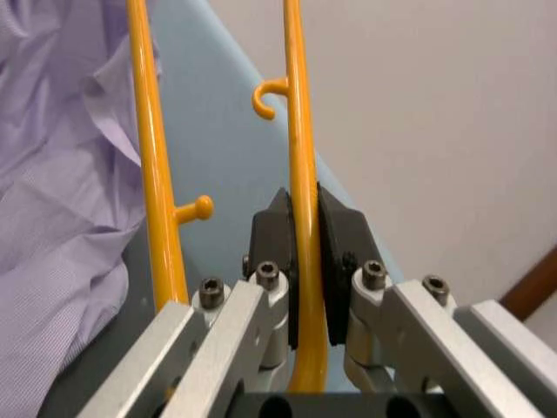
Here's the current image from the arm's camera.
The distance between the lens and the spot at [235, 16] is 794 millimeters.
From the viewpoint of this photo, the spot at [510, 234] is 628 millimeters away.
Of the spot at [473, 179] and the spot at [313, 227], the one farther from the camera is the spot at [473, 179].
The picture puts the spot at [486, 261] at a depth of 636 millimeters.
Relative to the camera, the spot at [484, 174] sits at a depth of 645 millimeters.
